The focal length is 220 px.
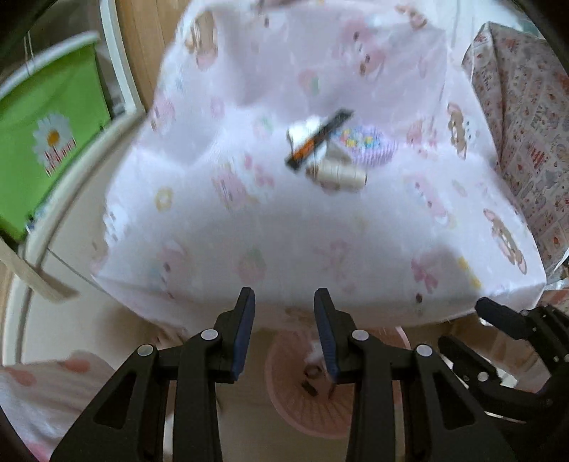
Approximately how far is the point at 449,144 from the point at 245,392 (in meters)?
0.683

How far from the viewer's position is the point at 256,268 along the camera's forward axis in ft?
0.544

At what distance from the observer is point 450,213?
18.8 centimetres

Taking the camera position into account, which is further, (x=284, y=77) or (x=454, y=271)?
(x=284, y=77)

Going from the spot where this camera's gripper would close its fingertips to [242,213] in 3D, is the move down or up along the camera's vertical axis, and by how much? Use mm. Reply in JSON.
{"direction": "up", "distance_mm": 57}

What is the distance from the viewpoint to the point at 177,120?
7.95 inches

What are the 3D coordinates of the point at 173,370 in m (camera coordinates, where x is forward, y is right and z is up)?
(0.062, -0.040, -0.049)

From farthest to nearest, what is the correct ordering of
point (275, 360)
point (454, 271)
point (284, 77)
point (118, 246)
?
point (275, 360) > point (284, 77) > point (118, 246) > point (454, 271)

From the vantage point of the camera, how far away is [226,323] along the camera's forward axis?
0.087 meters

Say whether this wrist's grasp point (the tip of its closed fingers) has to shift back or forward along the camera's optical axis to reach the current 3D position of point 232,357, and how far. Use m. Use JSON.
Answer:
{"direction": "back", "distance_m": 0.061}

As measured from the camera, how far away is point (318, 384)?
44.5cm

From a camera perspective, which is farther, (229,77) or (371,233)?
(229,77)

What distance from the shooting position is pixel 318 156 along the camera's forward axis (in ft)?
0.756

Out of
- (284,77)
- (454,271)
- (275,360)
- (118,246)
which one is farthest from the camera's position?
(275,360)

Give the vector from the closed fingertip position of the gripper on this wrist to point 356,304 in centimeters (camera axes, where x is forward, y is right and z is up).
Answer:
(1.7, 5.3, -1.4)

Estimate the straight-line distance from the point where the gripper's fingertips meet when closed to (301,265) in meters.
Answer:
0.040

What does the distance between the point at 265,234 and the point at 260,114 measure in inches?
6.42

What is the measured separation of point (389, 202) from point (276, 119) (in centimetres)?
16.8

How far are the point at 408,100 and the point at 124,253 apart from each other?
376 mm

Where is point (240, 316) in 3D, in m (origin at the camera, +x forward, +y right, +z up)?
(0.091, -0.019, -0.035)

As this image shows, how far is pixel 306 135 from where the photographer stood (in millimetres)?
236

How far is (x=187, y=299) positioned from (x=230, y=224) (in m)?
0.076

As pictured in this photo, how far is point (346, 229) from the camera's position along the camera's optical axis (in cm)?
18.3

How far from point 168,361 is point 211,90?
0.268 m

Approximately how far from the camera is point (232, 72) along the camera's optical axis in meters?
0.198

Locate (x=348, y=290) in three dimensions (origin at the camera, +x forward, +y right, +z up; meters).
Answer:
(0.151, 0.048, -0.039)

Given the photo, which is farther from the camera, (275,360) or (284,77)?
(275,360)
